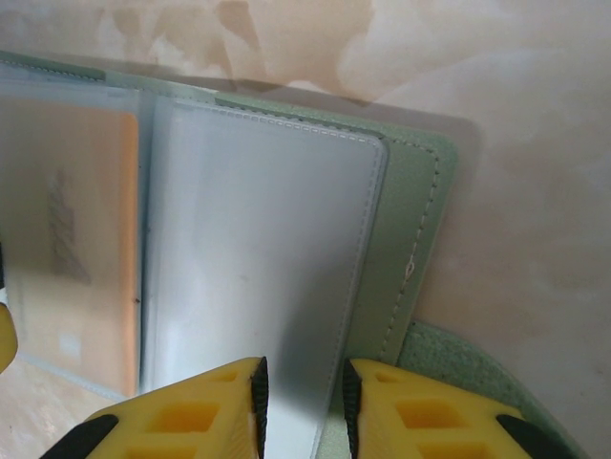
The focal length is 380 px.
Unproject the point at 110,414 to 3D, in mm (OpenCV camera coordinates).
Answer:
(-34, 31, 64)

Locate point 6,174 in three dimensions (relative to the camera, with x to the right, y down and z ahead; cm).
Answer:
(-9.6, -1.9, 11.9)

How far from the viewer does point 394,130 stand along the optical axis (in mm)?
81

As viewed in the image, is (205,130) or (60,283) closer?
(205,130)

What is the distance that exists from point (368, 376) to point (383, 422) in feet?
0.054

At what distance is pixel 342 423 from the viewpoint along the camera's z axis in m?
0.094

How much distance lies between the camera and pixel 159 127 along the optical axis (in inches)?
3.92

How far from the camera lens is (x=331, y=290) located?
8.8cm

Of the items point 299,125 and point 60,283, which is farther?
point 60,283

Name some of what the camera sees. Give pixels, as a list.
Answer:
- empty clear sleeve (259,269)

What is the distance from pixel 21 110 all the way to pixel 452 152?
0.403 feet

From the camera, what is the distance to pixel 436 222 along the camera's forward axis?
8.0 cm

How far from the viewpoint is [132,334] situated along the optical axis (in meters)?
0.112

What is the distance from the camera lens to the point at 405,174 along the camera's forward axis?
8.0 cm

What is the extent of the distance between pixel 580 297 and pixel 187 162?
3.69 inches

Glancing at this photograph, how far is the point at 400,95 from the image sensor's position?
3.16 inches

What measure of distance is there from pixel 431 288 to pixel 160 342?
3.12 inches

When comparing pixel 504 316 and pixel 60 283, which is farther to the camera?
pixel 60 283
